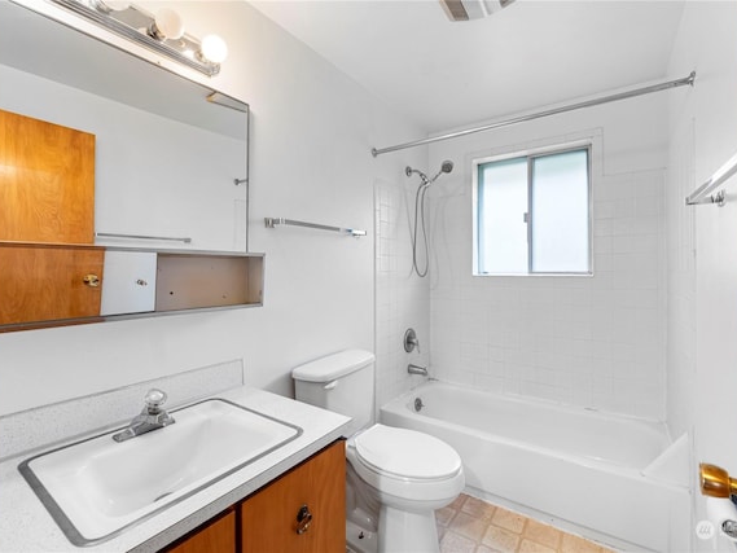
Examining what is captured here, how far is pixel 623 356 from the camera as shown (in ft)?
7.14

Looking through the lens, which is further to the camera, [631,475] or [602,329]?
[602,329]

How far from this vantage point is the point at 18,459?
93 cm

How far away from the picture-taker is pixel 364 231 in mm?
2132

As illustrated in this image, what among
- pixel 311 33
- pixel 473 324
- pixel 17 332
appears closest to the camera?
pixel 17 332

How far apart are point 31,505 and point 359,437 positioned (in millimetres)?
1145

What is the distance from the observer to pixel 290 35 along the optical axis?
1.72 m

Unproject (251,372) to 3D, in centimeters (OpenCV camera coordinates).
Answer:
(-49, 40, 152)

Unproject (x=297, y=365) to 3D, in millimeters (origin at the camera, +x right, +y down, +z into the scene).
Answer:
(-335, 423, 1703)

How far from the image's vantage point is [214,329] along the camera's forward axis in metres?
1.39

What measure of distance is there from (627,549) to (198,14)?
9.28 ft

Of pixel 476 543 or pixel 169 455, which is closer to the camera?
pixel 169 455

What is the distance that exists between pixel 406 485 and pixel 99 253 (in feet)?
4.23

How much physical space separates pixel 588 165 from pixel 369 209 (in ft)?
4.96

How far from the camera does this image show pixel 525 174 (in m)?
2.62

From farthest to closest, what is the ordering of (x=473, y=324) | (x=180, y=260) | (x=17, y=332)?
(x=473, y=324), (x=180, y=260), (x=17, y=332)

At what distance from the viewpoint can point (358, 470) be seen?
1522 mm

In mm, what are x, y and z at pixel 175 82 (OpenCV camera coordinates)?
(-667, -673, 1258)

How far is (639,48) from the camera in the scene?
5.85ft

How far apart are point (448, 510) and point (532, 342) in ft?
3.97

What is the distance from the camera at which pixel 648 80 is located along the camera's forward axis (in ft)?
6.80

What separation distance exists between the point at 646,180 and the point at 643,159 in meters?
0.13
